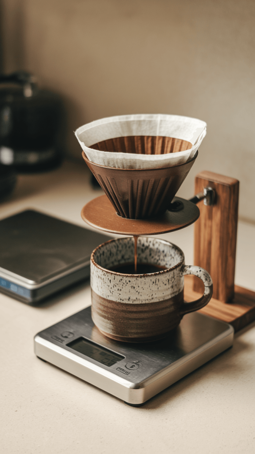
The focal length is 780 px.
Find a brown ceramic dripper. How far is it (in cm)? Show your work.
Pixel: (141, 185)
Opposite edges: (103, 189), (183, 181)
Span in the image = sqrt((183 - 103)^2 + (189 - 181)^2) = 80 px
True span ≈ 7.4 cm
Depth = focal length * true span / span in the image = 780 * 7.4 / 80 = 72.2 cm
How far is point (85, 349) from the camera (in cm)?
78.4
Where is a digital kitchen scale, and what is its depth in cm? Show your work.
Pixel: (131, 358)
Opposite edges: (37, 355), (232, 343)
Span in the image = sqrt((232 - 37)^2 + (355 - 343)^2) = 195 px
True span ≈ 19.5 cm
Depth = focal length * true span / span in the image = 780 * 19.5 / 195 = 78.0 cm
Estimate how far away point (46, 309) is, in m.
0.900
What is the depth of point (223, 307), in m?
0.868
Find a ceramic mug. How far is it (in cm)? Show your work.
Pixel: (141, 291)
Opposite edges: (92, 295), (211, 281)
Span in the image = sqrt((211 - 92)^2 + (295 - 281)^2) = 120 px
True span ≈ 11.8 cm
Depth = focal length * true span / span in the image = 780 * 11.8 / 120 = 76.7 cm
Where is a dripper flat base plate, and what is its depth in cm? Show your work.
Pixel: (137, 227)
Opposite edges: (81, 217), (195, 220)
Span in the image = sqrt((195 - 81)^2 + (220 - 217)^2) = 114 px
True span ≈ 10.7 cm
Depth = focal length * true span / span in the image = 780 * 10.7 / 114 = 73.2 cm
